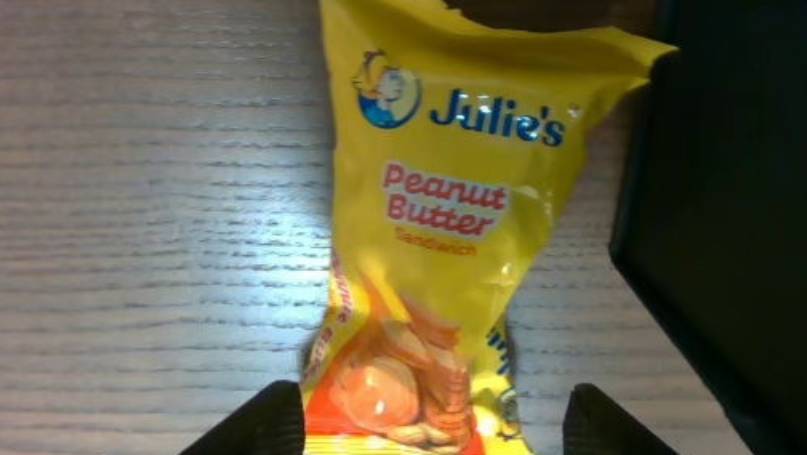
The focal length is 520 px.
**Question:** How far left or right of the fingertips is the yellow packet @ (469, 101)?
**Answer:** 8mm to the right, roughly.

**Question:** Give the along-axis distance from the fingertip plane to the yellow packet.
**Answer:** Roughly 21mm.

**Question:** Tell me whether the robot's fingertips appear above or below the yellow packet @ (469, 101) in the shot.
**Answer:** In the shot, the robot's fingertips are below the yellow packet @ (469, 101).

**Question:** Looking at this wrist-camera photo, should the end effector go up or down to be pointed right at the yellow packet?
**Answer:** Up, in its own frame.

